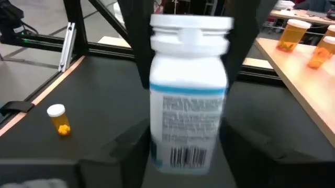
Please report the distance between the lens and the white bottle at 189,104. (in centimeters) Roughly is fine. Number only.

8

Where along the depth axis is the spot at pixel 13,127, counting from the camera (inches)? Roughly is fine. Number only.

13

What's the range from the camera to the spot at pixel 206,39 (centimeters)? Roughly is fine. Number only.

7

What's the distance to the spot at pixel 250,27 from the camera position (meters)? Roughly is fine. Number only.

0.08

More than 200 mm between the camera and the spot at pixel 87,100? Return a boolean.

True

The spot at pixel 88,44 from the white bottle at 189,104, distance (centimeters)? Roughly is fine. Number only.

61

